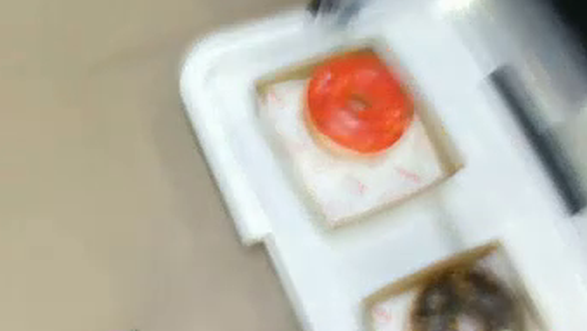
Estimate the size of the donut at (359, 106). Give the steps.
True size ≈ 8.9 cm
Edges: (319, 66), (395, 142)
Size in the image = √((395 - 319)² + (142 - 66)²) = 107 px
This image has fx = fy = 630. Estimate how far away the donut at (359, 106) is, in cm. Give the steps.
Depth = focal length · true size / size in the image = 630 · 8.9 / 107 = 52.4 cm
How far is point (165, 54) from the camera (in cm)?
54.4
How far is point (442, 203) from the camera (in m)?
0.51
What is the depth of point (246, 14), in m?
0.57
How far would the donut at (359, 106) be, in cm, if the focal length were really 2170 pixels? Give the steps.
Depth = focal length · true size / size in the image = 2170 · 8.9 / 107 = 180.5 cm
